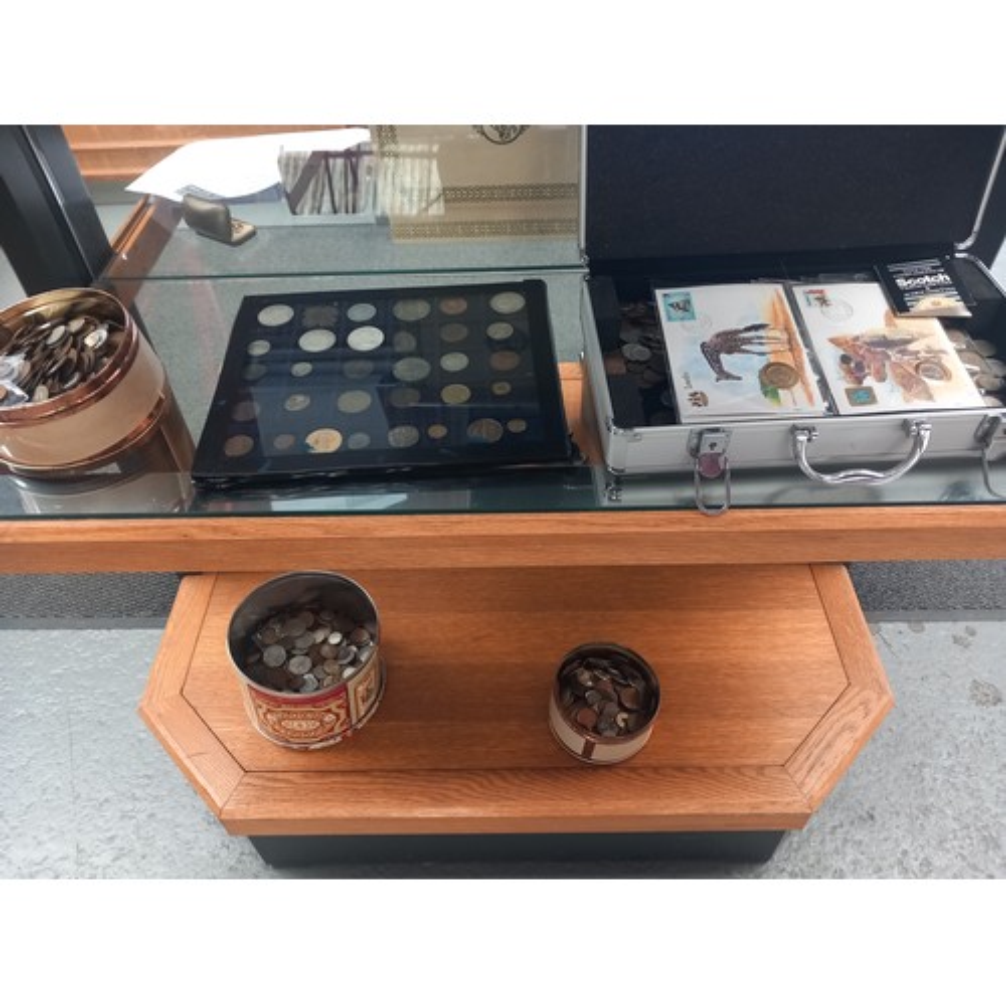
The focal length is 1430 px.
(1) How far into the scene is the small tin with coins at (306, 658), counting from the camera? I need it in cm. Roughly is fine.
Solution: 158 centimetres
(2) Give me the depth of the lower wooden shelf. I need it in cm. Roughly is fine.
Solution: 164 centimetres
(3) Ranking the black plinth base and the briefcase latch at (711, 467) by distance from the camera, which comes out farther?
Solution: the black plinth base
